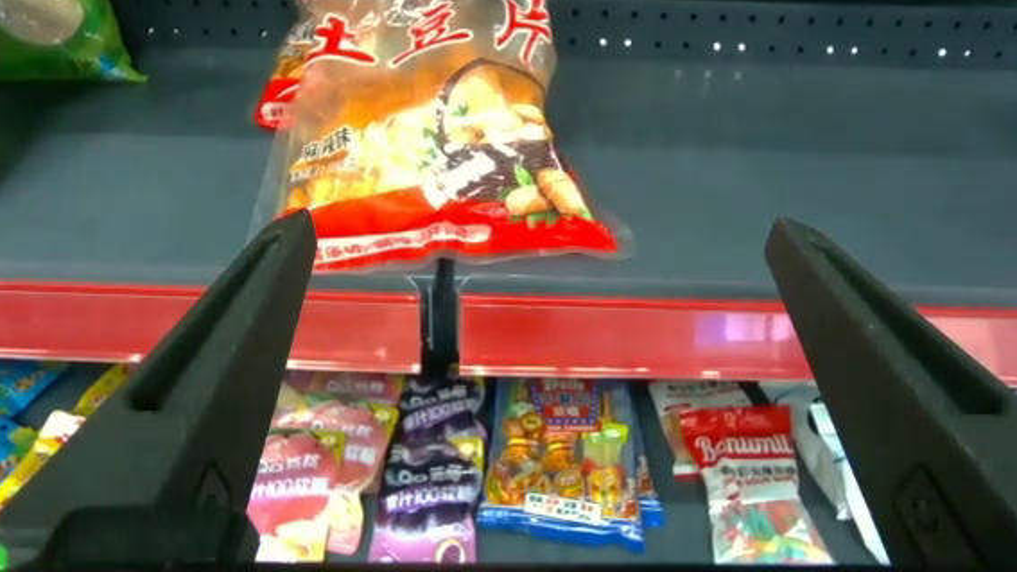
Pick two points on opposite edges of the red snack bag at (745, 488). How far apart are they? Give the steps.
True size ≈ 10.0 cm
Endpoints: (709, 498), (796, 476)
Size in pixels = √((796 - 709)² + (498 - 476)²) = 90 px
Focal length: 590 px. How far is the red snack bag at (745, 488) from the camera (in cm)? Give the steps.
Depth = focal length · true size / size in pixels = 590 · 10.0 / 90 = 65.6 cm
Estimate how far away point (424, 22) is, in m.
0.309
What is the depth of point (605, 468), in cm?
63.3
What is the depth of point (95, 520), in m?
0.062
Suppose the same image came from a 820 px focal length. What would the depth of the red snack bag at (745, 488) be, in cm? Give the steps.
Depth = focal length · true size / size in pixels = 820 · 10.0 / 90 = 91.1 cm
